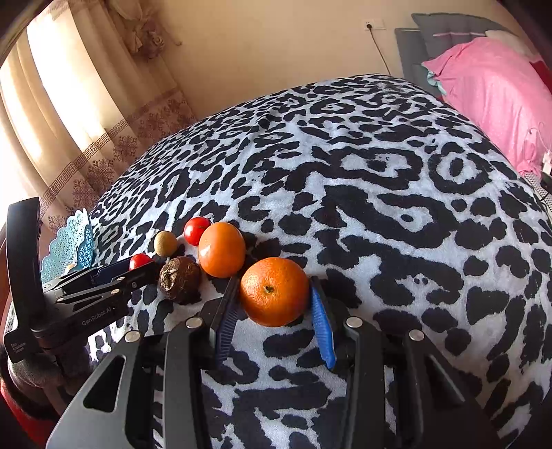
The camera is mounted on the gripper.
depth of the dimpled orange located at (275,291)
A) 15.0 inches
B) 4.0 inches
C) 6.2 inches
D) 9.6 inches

B)

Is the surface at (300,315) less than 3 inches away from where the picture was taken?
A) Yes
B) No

B)

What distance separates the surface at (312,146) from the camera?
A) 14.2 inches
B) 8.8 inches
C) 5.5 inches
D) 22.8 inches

B)

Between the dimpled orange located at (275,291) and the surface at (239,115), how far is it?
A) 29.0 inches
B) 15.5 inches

B)

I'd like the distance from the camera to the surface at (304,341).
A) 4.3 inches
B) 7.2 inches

A)

